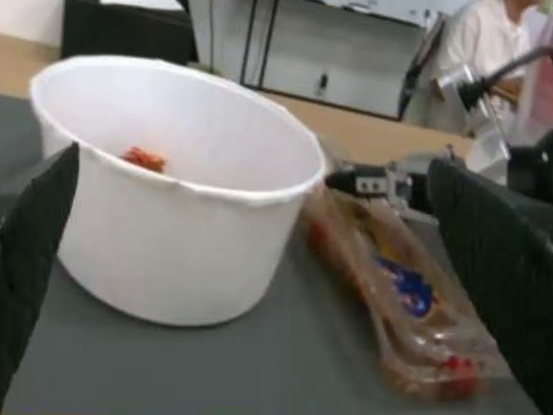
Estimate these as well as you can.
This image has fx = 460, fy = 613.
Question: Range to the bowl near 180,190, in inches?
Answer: 10.1 in

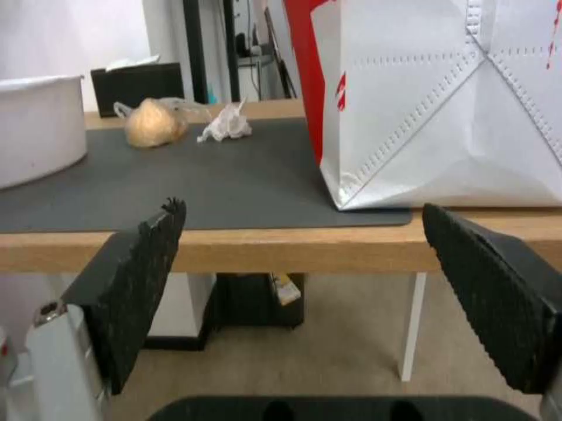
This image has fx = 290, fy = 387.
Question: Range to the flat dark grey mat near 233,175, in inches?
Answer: 13.9 in

